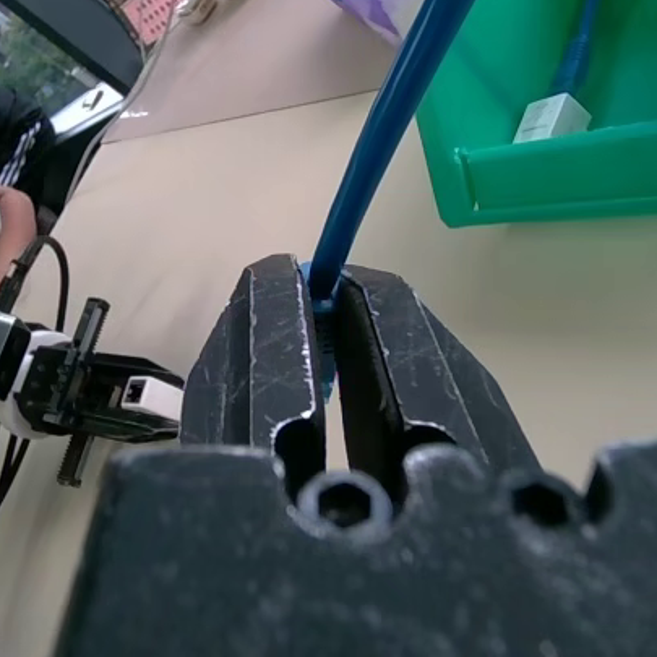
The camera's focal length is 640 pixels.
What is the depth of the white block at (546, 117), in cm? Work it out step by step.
True size ~ 2.4 cm
Edge pixels: (519, 124), (584, 110)
Size in the image = sqrt((584 - 519)**2 + (124 - 110)**2) = 66 px
Depth = focal length * true size / size in the image = 640 * 2.4 / 66 = 23.3 cm
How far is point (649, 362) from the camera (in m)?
0.195
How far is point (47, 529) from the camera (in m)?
0.410
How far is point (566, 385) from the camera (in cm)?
21.0
